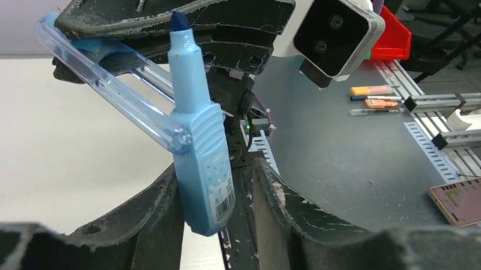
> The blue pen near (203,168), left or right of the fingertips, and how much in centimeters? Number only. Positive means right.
-0.5
